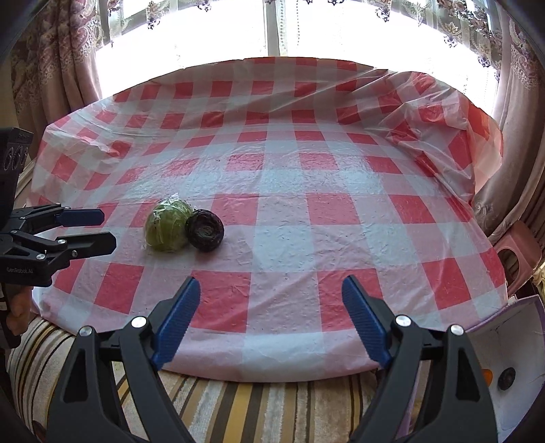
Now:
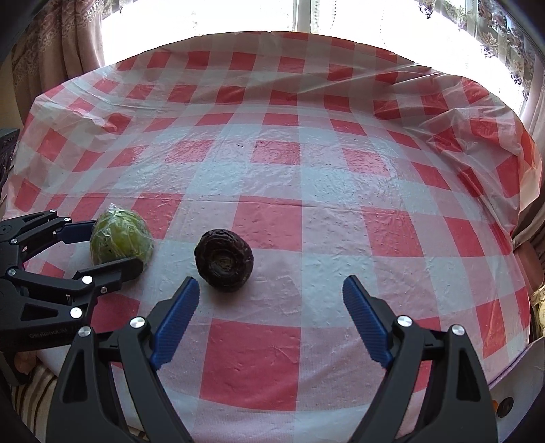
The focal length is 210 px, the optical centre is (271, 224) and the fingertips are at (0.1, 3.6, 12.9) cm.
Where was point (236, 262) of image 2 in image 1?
[215, 230]
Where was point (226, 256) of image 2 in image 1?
[208, 225]
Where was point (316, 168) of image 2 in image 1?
[274, 170]
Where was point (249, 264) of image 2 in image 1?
[222, 233]
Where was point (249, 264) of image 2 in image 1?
[221, 233]
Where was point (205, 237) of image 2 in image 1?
[195, 212]
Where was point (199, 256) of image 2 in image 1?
[190, 225]
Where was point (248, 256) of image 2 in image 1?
[221, 228]
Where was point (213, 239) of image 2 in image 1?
[201, 214]
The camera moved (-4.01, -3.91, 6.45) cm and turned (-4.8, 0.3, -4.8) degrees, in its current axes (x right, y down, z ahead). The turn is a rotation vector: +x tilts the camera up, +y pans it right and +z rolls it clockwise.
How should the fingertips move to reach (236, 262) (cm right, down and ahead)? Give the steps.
Same point in image 1: (215, 230)
Lens distortion: small
Corrected for the turn = (215, 230) rotated by (4.8, -0.3, 4.8) degrees = (214, 208)
Shift in y = 208 - 262 = -54 px
Pixels from centre = 208 - 224 = -16 px
Depth = (focal length * move down - pixels from centre * move ahead) / shift = (210 * (-3.91) - (-16) * 6.45) / (-54) = (-821.1 - (-103.2)) / (-54) = -717.9 / (-54) = 13.3 cm
Right of the camera = (x - centre x) * depth / focal length = (236 - 271) * 13.3 / 210 = -2.2 cm
Down from the camera = (y - centre y) * depth / focal length = (262 - 224) * 13.3 / 210 = 2.4 cm
From the fingertips = (right, down, depth) - fingertips = (-2.2, 2.4, 13.3) - (0.1, 3.6, 12.9) = (-2.3, -1.2, 0.4) cm
Is that point where the fingertips would close? maybe
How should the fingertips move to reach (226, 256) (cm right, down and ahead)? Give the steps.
Same point in image 1: (208, 225)
Lens distortion: small
Corrected for the turn = (208, 225) rotated by (4.8, -0.3, 4.8) degrees = (207, 202)
Shift in y = 202 - 256 = -54 px
Pixels from centre = 202 - 224 = -22 px
Depth = (focal length * move down - pixels from centre * move ahead) / shift = (210 * (-3.91) - (-22) * 6.45) / (-54) = (-821.1 - (-141.9)) / (-54) = -679.2 / (-54) = 12.6 cm
Right of the camera = (x - centre x) * depth / focal length = (226 - 271) * 12.6 / 210 = -2.7 cm
Down from the camera = (y - centre y) * depth / focal length = (256 - 224) * 12.6 / 210 = 1.9 cm
From the fingertips = (right, down, depth) - fingertips = (-2.7, 1.9, 12.6) - (0.1, 3.6, 12.9) = (-2.8, -1.7, -0.3) cm
Is that point where the fingertips would close? maybe
